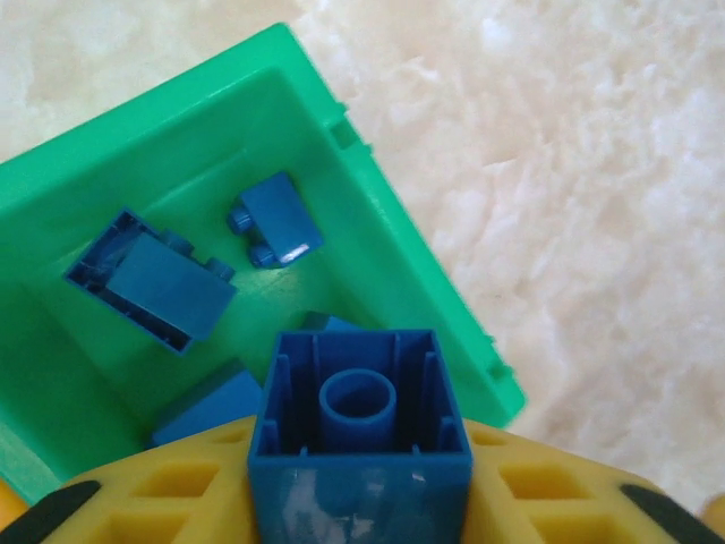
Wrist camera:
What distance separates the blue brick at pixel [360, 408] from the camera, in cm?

8.6 centimeters

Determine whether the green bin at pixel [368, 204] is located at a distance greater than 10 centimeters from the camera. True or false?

true

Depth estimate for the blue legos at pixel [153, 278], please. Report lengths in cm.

13.0 centimeters

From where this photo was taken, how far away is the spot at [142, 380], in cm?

17.6 centimeters

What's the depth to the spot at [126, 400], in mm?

174 millimeters

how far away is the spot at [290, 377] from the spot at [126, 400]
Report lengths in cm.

12.2 centimeters

